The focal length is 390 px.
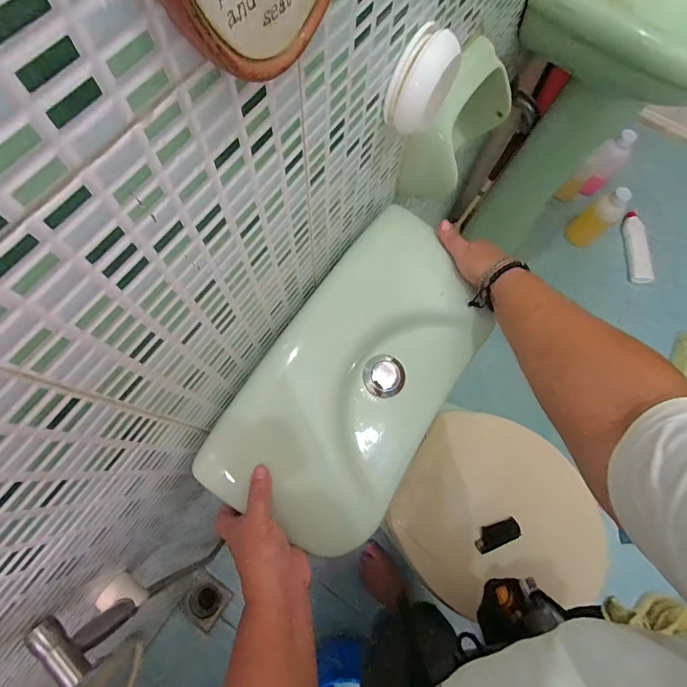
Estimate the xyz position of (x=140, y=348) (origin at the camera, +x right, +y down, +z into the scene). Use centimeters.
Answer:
(-11.9, 0.3, 22.8)

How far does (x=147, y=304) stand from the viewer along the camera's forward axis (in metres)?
0.21

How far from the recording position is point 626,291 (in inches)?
51.78

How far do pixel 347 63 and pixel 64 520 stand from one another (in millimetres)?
352

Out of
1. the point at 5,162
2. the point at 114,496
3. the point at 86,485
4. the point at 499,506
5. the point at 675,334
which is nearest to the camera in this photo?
the point at 5,162

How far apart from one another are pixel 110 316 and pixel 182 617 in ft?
3.38

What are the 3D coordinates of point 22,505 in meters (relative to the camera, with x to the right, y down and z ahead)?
(-0.179, 0.090, 0.218)

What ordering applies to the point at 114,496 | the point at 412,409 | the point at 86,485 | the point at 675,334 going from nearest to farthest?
the point at 86,485 < the point at 114,496 < the point at 412,409 < the point at 675,334

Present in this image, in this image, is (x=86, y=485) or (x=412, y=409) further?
(x=412, y=409)

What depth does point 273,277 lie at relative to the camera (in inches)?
13.27

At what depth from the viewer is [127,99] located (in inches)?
5.37

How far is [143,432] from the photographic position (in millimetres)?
293

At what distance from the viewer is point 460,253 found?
44.6 cm

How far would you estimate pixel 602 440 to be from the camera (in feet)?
0.98

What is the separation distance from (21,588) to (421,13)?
1.637 feet

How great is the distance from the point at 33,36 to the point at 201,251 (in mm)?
124

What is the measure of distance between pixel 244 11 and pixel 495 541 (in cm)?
76.1

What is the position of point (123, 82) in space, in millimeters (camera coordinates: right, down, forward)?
(-74, -88, 132)

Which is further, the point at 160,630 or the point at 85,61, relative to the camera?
the point at 160,630

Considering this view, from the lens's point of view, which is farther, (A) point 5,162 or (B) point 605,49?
(B) point 605,49

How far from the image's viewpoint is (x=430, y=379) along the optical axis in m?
0.44

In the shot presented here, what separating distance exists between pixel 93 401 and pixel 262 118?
180mm

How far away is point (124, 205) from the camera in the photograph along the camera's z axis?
6.34 inches
